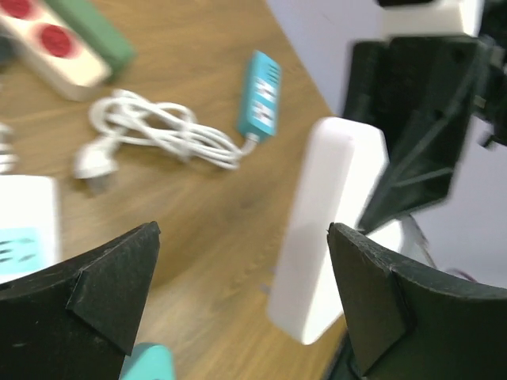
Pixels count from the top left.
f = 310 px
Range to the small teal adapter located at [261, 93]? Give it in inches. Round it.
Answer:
roughly 19 in
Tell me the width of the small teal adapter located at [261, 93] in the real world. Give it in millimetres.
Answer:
roughly 60 mm
